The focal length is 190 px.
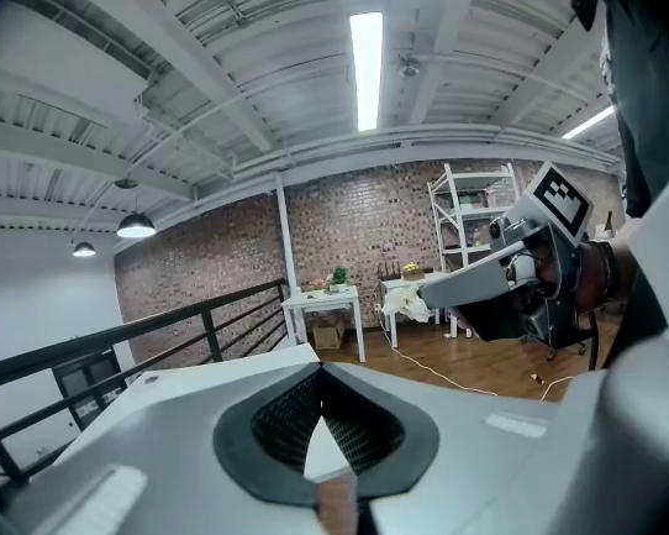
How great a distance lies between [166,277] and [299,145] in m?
3.64

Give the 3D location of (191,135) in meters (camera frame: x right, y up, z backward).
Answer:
(-1.617, 1.557, -1.561)

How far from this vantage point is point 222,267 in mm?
2872

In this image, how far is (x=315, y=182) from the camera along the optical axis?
266.0 centimetres

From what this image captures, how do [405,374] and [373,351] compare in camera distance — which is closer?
[405,374]

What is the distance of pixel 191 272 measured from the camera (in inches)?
116.20

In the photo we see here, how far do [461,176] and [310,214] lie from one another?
6.648 feet

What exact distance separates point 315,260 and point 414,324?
5.724 ft

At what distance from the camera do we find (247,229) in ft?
9.18

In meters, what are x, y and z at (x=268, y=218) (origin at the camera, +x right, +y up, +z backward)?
(-1.020, 0.777, -2.753)

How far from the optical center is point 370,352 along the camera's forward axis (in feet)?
6.76

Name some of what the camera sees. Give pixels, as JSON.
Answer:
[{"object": "tissue", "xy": [411, 304]}]

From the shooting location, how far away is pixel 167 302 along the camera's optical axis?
3.05m

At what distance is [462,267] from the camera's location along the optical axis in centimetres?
245.8

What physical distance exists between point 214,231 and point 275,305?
171.4 cm

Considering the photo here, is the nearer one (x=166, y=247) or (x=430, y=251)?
(x=430, y=251)

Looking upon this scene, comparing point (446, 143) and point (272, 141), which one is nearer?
point (272, 141)

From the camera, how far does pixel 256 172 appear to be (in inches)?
94.82
